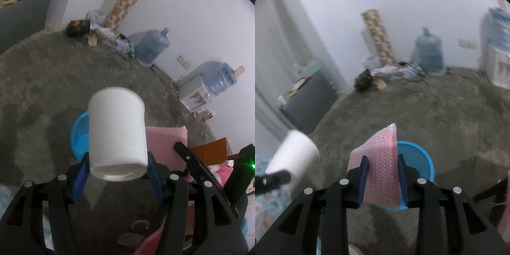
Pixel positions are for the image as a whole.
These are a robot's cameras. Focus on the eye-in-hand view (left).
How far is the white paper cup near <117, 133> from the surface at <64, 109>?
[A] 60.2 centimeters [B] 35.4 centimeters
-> A
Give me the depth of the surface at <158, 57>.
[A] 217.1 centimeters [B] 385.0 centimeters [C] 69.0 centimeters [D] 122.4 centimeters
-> D
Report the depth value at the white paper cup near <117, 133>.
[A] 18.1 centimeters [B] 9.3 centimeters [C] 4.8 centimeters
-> B
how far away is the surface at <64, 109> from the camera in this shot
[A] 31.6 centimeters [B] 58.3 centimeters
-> B
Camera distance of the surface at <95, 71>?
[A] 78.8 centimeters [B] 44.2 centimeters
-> A
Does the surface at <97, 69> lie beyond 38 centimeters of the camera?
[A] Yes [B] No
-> A
